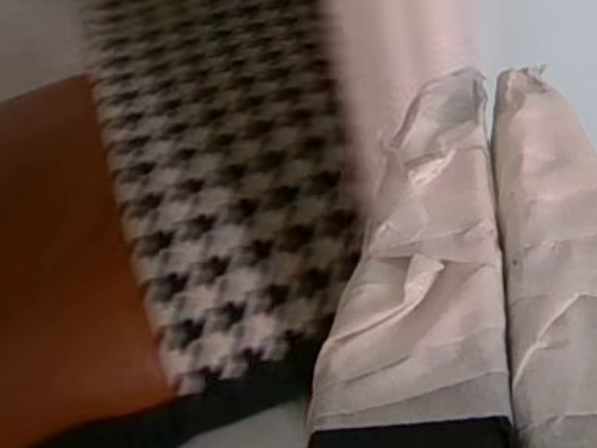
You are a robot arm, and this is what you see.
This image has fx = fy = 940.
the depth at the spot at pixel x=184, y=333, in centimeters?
44.6 centimeters

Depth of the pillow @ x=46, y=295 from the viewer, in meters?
0.471 meters

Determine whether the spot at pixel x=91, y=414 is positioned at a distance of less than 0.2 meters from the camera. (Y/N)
N

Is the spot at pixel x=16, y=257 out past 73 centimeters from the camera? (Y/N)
N

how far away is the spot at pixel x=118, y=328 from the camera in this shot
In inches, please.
17.8 inches

